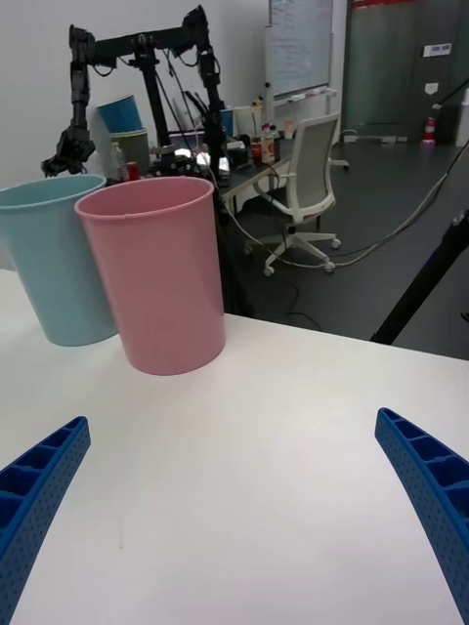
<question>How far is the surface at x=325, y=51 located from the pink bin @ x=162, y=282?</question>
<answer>About 4651 mm.</answer>
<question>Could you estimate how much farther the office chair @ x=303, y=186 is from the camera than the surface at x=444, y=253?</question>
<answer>About 1702 mm.</answer>
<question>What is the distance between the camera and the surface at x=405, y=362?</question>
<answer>About 492 mm.</answer>
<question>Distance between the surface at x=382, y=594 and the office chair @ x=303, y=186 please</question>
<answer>About 2341 mm.</answer>
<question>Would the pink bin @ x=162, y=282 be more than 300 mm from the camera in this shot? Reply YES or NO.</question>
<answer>YES.</answer>
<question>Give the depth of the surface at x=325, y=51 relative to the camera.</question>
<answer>About 4015 mm.</answer>
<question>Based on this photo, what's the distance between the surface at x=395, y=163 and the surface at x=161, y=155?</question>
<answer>About 4788 mm.</answer>
